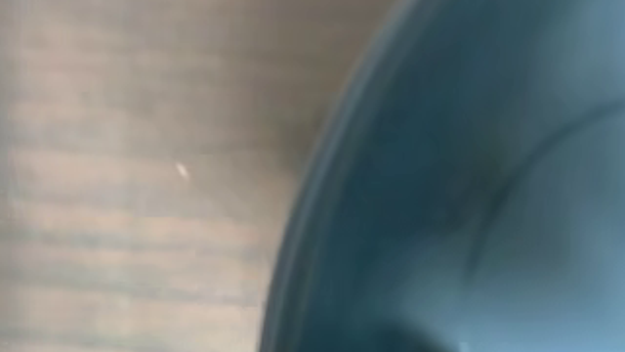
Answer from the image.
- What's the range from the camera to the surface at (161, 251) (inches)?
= 6.3
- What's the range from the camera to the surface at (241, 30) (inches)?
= 6.1
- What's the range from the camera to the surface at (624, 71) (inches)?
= 5.2
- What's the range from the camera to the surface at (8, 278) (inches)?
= 6.3
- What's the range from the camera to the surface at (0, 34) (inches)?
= 6.2
